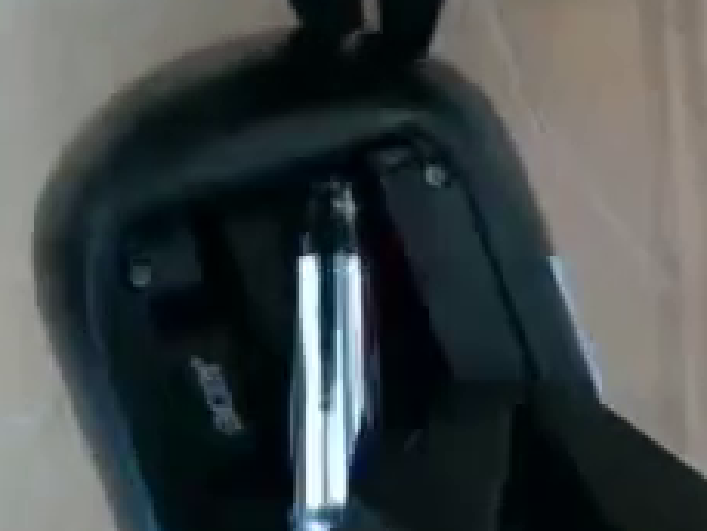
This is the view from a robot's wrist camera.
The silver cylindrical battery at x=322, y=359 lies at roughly 5 inches from the camera.
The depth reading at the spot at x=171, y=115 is 5 inches.
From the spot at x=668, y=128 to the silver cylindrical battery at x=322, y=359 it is 3 inches.
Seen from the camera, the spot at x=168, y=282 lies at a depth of 5 inches.
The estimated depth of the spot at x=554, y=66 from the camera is 6 inches.
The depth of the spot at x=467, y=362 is 5 inches.
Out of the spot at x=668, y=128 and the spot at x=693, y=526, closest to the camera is the spot at x=693, y=526.
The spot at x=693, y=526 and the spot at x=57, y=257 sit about 3 inches from each other.
